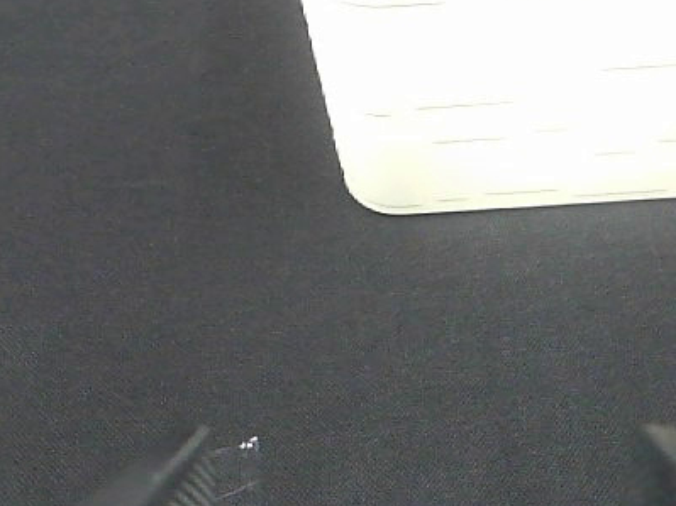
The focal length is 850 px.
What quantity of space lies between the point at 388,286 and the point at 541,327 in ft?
0.260

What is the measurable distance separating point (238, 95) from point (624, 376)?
29.0 cm

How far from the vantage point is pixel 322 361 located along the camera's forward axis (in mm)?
405

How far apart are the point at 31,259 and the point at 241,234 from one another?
0.108 meters

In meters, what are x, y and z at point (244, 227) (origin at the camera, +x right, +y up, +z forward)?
(-0.050, 0.014, 0.464)

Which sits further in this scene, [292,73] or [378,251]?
[292,73]

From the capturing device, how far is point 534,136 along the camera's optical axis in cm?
40.8

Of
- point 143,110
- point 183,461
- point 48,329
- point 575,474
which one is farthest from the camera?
point 143,110

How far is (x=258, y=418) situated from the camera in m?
0.389

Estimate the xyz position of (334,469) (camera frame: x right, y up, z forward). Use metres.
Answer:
(-0.001, -0.094, 0.369)

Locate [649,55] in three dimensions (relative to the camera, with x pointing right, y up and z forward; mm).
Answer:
(136, 87, 364)

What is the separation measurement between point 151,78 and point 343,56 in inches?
8.33

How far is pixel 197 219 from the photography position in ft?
1.543

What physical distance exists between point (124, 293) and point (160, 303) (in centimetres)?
2.0

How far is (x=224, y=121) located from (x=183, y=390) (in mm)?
184

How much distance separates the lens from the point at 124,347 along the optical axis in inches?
16.56

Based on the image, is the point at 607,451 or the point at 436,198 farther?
the point at 436,198

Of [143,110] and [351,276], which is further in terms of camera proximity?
[143,110]

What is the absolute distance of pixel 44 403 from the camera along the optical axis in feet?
1.329

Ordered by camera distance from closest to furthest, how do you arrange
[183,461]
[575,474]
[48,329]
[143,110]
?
1. [183,461]
2. [575,474]
3. [48,329]
4. [143,110]

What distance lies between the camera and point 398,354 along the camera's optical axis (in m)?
0.403

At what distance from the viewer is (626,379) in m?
0.381

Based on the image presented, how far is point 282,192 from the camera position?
1.566 feet
